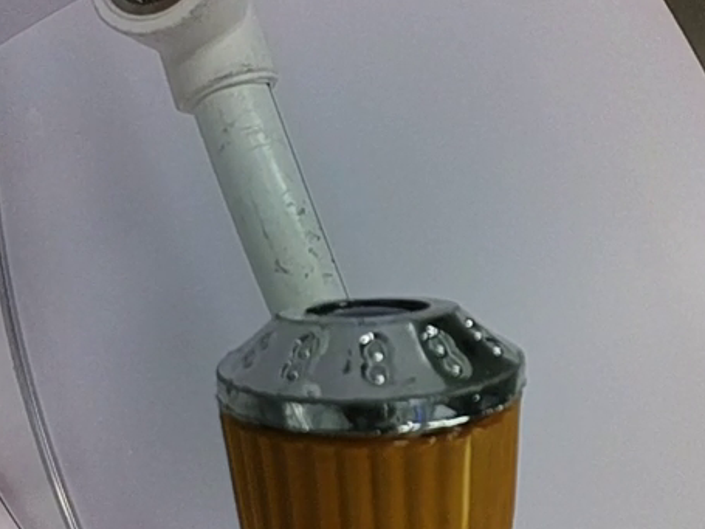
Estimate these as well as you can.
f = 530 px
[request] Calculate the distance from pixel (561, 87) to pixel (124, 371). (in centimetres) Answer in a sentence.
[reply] They're about 59.5 cm apart.
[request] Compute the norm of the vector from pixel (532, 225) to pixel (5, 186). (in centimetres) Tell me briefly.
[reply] Around 66.0 cm, point to point.
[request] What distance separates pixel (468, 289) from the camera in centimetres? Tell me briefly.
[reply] Depth: 53.9 cm.
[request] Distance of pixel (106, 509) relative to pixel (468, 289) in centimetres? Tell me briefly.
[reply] Around 48.1 cm.
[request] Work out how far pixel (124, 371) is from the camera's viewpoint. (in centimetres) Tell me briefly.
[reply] Approximately 55.5 cm.
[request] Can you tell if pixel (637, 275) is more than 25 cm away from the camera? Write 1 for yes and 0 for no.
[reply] 1
